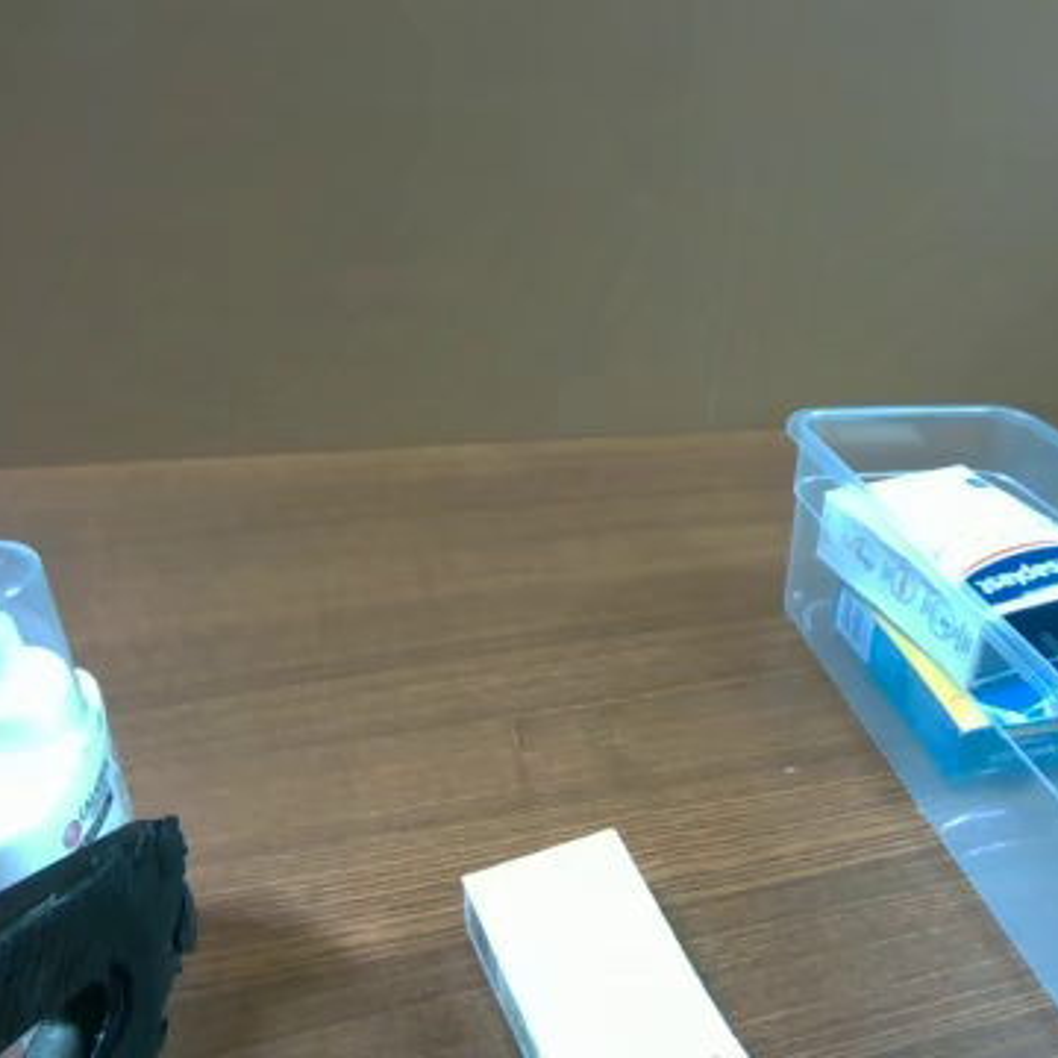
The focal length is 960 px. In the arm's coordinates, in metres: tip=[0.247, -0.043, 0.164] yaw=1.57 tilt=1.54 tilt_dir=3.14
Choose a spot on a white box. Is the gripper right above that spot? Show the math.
White box: at (592, 947)
Spot straight below the gripper: below the picture
Offset right in the picture ≈ -0.005 m
Offset up in the picture ≈ 0.114 m
Picture right, in the arm's axes = (cos(yaw), sin(yaw)) = (cos(1.57), sin(1.57)) = (0.001, 1.000)
Picture up, in the arm's axes = (-sin(yaw), cos(yaw)) = (-1.000, 0.001)
Move = offset right × picture right + offset up × picture up = -0.005 × (0.001, 1.000) + 0.114 × (-1.000, 0.001) = (-0.114, -0.005) m
Target = tip + move = (0.247, -0.043) + (-0.114, -0.005) = (0.133, -0.048) m
Length of the move = √((-0.114)² + (-0.005)²) = 0.114 m
Lined up (within 0.02 m)? 0.114 ≥ 0.02, so no
